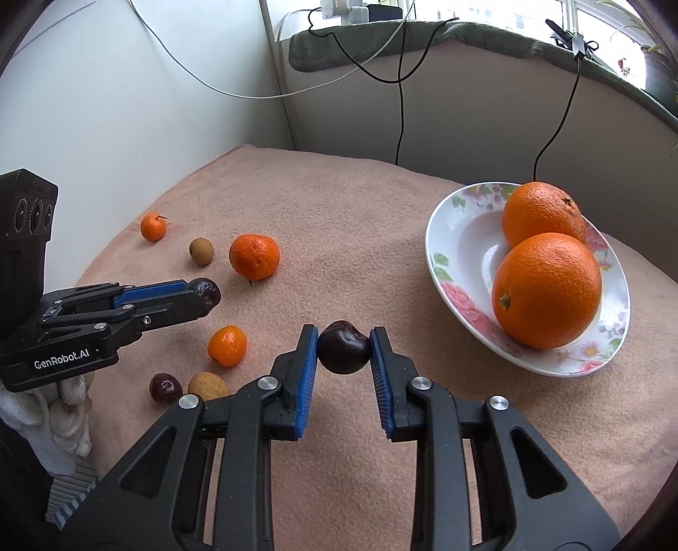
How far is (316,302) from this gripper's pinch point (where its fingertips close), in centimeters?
5.9

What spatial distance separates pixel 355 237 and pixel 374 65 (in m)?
0.313

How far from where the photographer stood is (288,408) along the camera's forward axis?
70 mm

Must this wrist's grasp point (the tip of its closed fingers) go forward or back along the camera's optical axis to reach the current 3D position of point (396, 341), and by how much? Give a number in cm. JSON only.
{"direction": "forward", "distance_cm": 2.7}

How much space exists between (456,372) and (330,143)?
1.574 ft

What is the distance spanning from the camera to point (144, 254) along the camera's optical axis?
0.257m

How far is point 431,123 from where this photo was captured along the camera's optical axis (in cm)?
34.4

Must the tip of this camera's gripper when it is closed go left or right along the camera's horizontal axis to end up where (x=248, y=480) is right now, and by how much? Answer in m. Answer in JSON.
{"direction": "left", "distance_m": 0.021}

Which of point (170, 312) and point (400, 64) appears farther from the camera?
point (400, 64)

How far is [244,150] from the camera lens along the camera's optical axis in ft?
1.316

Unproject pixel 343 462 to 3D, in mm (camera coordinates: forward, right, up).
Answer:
(109, 1, -101)

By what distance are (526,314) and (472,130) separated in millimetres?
330

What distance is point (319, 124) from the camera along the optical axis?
1.533ft

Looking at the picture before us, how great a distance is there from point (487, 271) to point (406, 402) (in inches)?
5.48

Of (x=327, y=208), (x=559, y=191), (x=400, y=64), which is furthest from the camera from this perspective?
(x=400, y=64)

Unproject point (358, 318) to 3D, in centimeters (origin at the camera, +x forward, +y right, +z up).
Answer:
(17.1, 1.2, -3.3)

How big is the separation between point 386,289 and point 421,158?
0.310m

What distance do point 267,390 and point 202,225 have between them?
10.17 inches

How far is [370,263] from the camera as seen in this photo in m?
0.198

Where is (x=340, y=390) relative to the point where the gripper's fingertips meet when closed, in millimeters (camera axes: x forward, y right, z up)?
(10, -1, -34)

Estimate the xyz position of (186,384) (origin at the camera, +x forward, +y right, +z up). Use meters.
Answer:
(0.147, -0.108, -0.082)

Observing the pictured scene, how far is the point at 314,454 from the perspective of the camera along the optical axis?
0.114 m

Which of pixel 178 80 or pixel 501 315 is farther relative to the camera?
pixel 178 80

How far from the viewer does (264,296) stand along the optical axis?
0.635ft

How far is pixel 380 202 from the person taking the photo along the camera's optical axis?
24.9 cm

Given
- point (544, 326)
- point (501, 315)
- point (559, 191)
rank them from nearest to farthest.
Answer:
point (544, 326) → point (501, 315) → point (559, 191)

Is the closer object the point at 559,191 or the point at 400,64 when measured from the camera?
the point at 559,191
